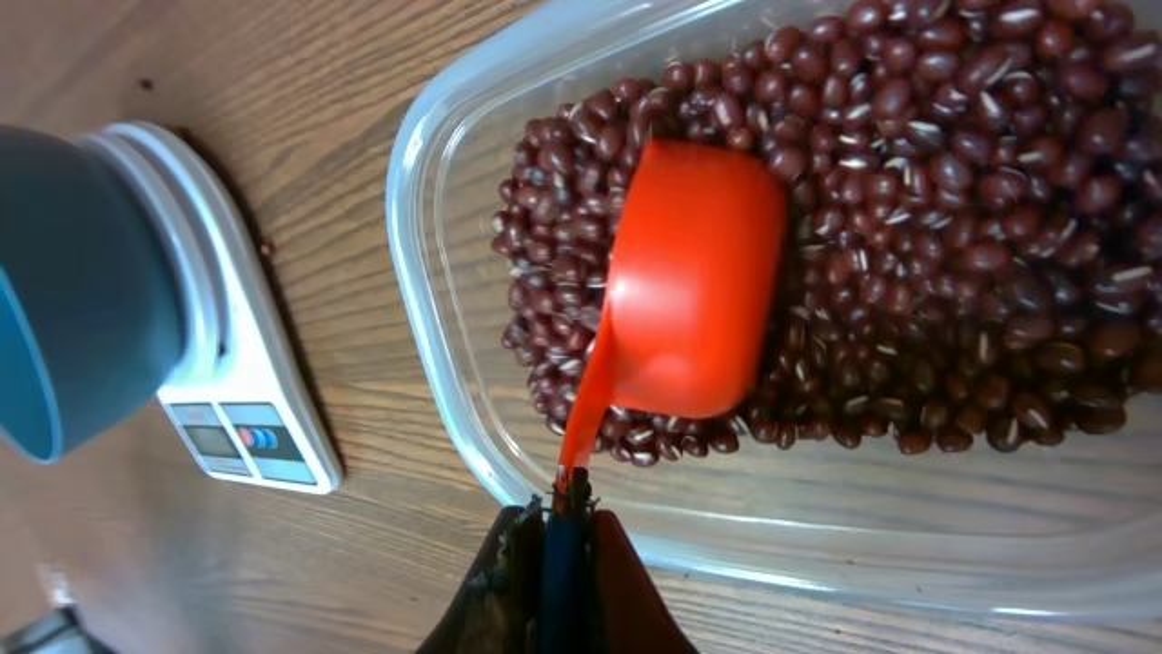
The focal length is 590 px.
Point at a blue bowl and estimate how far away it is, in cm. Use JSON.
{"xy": [91, 309], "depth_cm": 24.5}
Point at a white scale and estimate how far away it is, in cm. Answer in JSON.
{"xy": [236, 398], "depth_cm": 33.1}
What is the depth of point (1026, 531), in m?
0.156
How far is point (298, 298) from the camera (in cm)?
30.6
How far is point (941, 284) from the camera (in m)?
0.116
